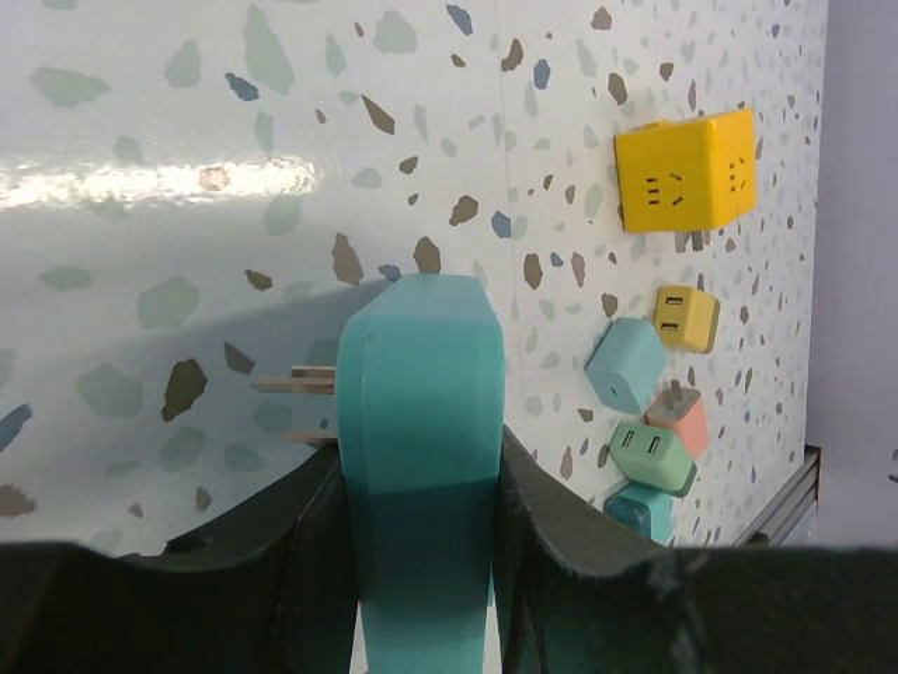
Would a stick that only spans the distance from the camera to the teal socket block at (418, 386) be long enough to touch the yellow plug cube at (684, 172) from the camera?
no
Would it be correct to say the yellow plug cube at (684, 172) sits farther from the lens than the teal socket block at (418, 386)?
yes
Exchanging the teal socket block at (418, 386) with the yellow plug cube at (684, 172), does the teal socket block at (418, 386) travel toward the image's left or right side?
right
Which is horizontally closer to the image's left edge, the teal socket block at (418, 386) or the yellow plug cube at (684, 172)?
the teal socket block
